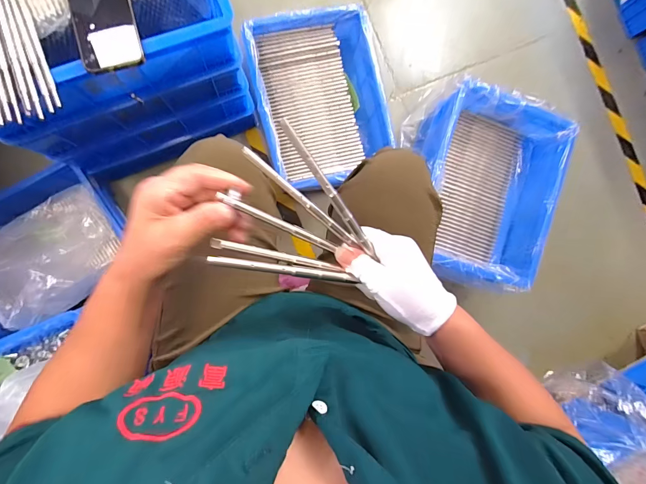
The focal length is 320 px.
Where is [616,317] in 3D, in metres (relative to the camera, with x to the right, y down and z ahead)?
(0.943, 0.244, 1.046)

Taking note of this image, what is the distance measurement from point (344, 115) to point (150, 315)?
679 mm

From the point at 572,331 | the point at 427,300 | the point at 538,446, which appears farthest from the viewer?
the point at 572,331

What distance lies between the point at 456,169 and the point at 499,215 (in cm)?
15.9

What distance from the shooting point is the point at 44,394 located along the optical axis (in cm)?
29.5

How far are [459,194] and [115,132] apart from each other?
2.498 feet

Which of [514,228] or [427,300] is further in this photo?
[514,228]

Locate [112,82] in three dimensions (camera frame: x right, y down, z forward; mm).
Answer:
(-312, -238, 476)

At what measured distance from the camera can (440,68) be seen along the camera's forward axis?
906 mm

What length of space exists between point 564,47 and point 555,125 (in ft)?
1.18

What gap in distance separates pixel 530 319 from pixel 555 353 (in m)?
0.16

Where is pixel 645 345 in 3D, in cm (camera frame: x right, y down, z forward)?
(98.9, 31.7, 99.8)

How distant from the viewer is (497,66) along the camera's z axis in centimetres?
92.6

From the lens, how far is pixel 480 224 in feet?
2.64

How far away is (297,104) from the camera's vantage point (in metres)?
0.81

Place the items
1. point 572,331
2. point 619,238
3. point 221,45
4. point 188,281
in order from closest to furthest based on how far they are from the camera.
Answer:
point 188,281 → point 221,45 → point 619,238 → point 572,331

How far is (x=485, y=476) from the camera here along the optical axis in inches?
7.67

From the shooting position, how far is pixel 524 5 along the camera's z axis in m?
0.92

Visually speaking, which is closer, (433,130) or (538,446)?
(538,446)

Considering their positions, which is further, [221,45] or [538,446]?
[221,45]

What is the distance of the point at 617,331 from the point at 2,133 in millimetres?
1604

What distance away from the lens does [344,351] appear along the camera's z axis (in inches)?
10.11

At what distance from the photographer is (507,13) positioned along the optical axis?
938 mm
